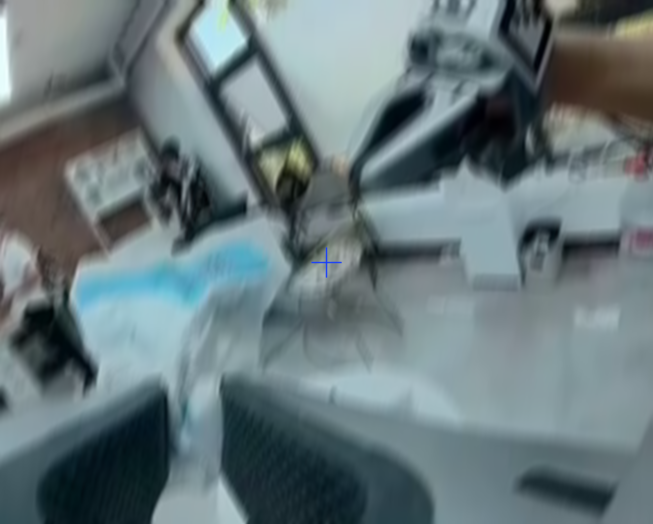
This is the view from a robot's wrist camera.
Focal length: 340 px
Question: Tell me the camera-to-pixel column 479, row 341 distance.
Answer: 1.92 metres or so.

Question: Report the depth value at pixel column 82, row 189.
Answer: Roughly 3.33 metres from the viewpoint.

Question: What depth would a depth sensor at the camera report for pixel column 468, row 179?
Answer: Estimated at 1.98 metres.

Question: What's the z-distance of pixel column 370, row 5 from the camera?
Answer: Maybe 2.23 metres.

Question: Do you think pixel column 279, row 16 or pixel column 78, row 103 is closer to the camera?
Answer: Pixel column 279, row 16 is the nearer one.

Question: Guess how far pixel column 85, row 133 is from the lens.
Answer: Its depth is about 3.50 metres.

